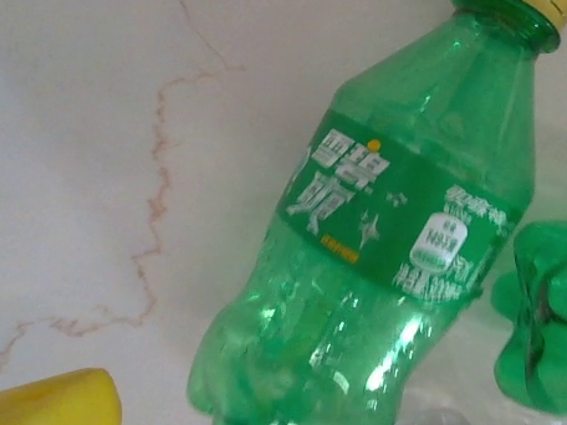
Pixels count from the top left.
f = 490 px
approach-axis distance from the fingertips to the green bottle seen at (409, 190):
33 mm.
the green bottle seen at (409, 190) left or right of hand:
Right.
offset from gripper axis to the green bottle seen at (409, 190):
Right by 11 mm and up by 28 mm.
